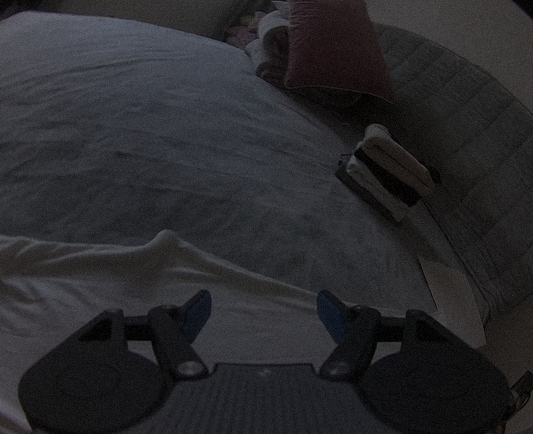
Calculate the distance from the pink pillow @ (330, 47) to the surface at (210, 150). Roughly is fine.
68 cm.

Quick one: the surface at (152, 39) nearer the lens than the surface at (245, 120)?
No.

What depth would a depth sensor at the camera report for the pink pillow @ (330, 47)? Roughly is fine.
71 cm.

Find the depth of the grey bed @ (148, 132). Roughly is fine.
31 cm.

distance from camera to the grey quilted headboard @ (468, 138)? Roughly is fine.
66 cm.

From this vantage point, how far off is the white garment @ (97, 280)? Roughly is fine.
15 cm.

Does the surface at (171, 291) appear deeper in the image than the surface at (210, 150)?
No.

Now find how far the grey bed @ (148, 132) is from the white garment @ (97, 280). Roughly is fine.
23 cm.

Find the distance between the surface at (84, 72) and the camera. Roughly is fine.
35 cm.

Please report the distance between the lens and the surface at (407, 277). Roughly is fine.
40 cm.

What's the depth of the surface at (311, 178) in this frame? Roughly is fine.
46 cm.

